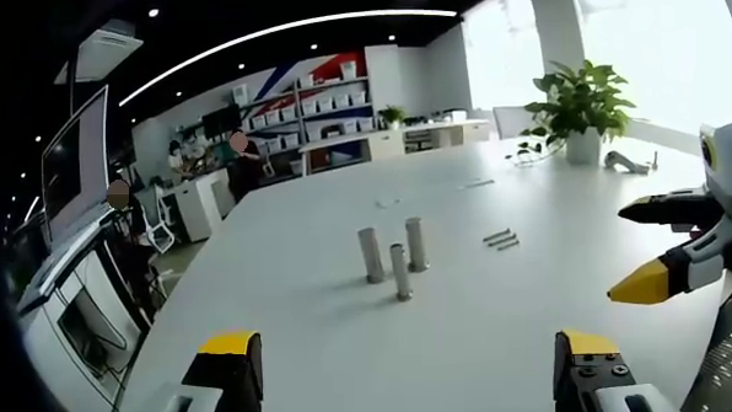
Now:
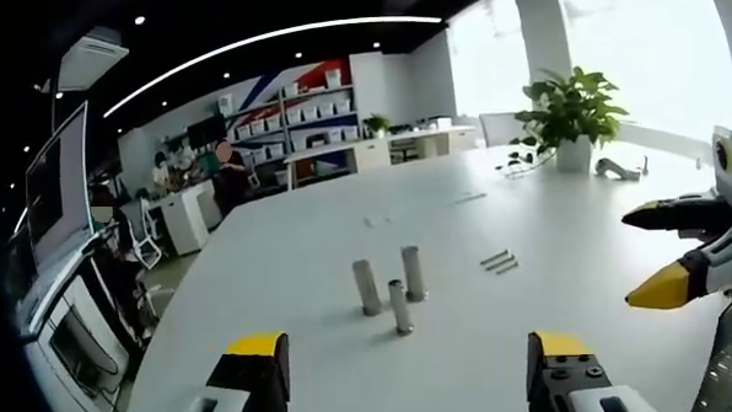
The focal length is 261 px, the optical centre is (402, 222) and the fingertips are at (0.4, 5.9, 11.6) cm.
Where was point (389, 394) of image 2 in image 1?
[386, 353]
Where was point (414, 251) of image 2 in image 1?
[417, 223]
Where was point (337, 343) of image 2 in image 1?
[339, 308]
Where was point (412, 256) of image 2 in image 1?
[415, 228]
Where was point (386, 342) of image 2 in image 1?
[386, 307]
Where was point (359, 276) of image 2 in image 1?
[364, 245]
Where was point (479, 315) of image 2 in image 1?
[479, 286]
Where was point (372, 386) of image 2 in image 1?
[370, 346]
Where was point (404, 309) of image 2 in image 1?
[405, 276]
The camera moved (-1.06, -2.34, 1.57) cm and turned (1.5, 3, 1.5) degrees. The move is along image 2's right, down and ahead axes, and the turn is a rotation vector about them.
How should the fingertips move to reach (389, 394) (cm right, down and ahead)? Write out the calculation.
Same point in image 1: (386, 353)
Lens distortion: too large to triangulate
Depth ≈ 18.4 cm
Right of the camera ≈ -1.0 cm
Down from the camera ≈ 14.4 cm
Offset = (right, down, depth) − fingertips = (-1.0, 14.4, 18.4) − (0.4, 5.9, 11.6) = (-1.4, 8.5, 6.8) cm
Between the fingers? no
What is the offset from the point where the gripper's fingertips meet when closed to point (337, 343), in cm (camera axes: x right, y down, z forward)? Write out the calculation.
Same point in image 1: (339, 308)
Lens distortion: too large to triangulate
Depth ≈ 24.7 cm
Right of the camera ≈ -6.9 cm
Down from the camera ≈ 12.8 cm
Offset = (right, down, depth) − fingertips = (-6.9, 12.8, 24.7) − (0.4, 5.9, 11.6) = (-7.3, 6.9, 13.1) cm
Between the fingers? no
